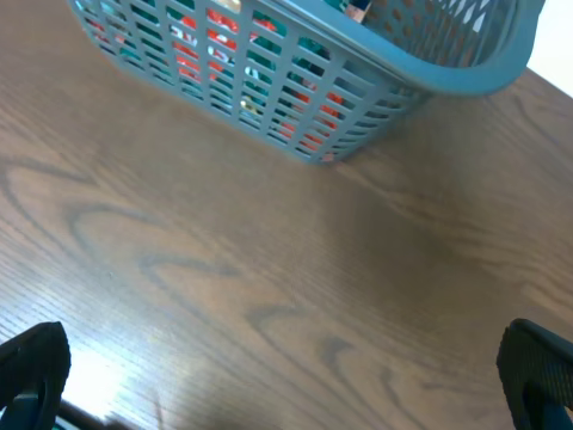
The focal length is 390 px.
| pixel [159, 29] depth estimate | 33.7 centimetres. |
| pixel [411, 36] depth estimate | 48.4 centimetres. |
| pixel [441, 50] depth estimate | 37.8 centimetres. |
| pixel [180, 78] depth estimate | 42.1 centimetres. |
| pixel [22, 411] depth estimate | 8.6 centimetres. |
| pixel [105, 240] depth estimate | 43.1 centimetres. |
